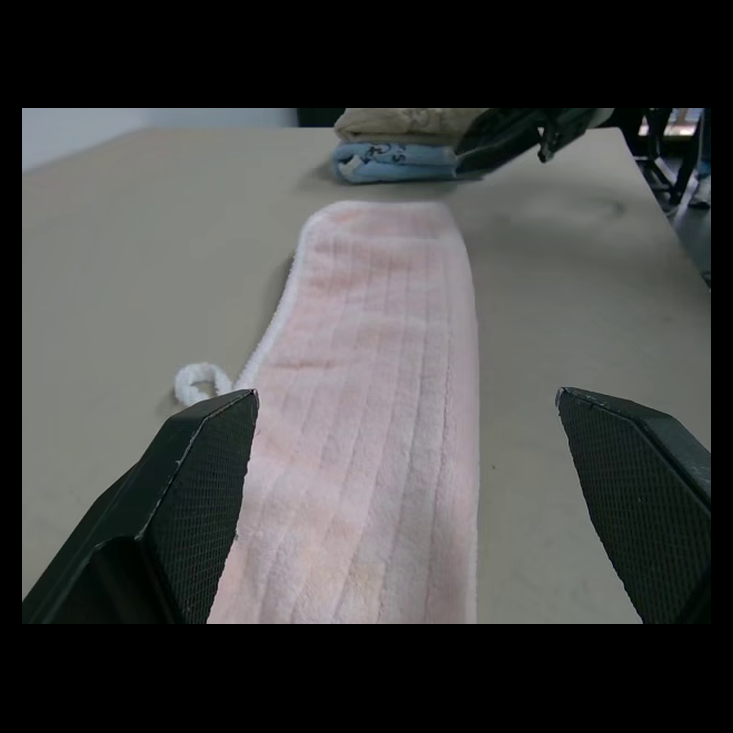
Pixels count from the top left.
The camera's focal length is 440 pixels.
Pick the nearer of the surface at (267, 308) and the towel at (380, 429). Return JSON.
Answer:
{"value": "towel at (380, 429)"}
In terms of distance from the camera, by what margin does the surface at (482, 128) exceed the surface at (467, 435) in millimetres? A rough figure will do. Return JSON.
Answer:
{"value_mm": 174}
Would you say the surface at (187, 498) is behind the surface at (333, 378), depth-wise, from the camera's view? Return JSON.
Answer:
{"value": false}
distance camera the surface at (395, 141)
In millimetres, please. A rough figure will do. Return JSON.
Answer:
{"value_mm": 469}
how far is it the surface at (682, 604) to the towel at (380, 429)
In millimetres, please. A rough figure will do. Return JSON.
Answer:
{"value_mm": 123}
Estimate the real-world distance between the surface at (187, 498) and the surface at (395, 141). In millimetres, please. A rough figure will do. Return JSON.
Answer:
{"value_mm": 483}
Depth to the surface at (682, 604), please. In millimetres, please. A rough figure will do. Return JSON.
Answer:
{"value_mm": 62}
